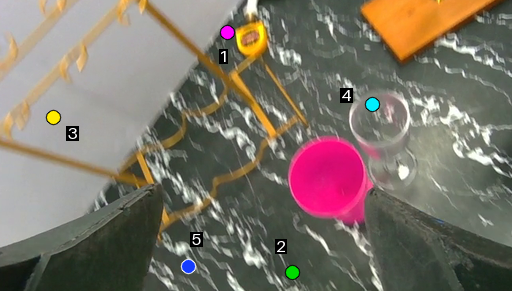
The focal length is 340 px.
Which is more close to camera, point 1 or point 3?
Point 3

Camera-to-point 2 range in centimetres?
51.1 cm

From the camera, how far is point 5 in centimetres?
58.7 cm

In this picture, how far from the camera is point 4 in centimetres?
32.2 cm

